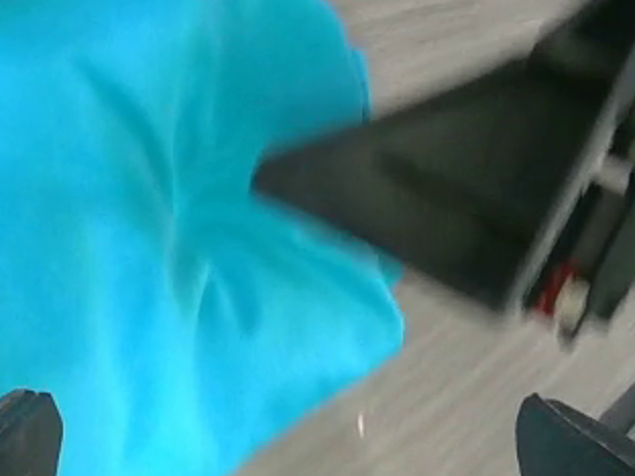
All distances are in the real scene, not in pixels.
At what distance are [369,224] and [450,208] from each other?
2.1 centimetres

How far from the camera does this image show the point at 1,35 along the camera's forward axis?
0.834ft

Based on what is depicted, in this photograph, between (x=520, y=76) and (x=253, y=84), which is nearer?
(x=520, y=76)

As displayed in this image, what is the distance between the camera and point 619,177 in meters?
0.209

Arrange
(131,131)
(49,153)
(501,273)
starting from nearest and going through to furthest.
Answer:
(501,273) → (49,153) → (131,131)

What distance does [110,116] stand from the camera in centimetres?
27.2

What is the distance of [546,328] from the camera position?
0.502m

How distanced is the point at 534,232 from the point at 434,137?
0.113 ft

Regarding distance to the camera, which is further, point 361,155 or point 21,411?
point 361,155

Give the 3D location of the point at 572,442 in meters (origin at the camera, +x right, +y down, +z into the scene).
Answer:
(0.039, 0.031, 0.119)

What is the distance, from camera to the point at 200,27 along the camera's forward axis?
0.302 m

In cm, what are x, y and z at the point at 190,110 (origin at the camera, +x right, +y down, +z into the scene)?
(-4.7, -4.7, 30.0)

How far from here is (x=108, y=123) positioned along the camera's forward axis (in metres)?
0.270

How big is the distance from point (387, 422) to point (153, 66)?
0.211 m

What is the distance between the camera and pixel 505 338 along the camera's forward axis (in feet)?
1.549

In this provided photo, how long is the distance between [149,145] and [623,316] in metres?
0.406

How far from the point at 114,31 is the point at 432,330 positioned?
0.235 m

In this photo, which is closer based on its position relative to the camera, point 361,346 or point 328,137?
point 328,137

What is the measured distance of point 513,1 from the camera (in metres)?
0.526

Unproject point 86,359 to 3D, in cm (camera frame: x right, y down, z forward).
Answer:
(-7.2, 3.8, 24.7)

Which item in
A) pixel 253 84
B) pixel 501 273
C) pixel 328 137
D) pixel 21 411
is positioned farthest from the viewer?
pixel 253 84

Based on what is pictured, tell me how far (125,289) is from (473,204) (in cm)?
12.4

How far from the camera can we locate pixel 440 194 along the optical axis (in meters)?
0.199
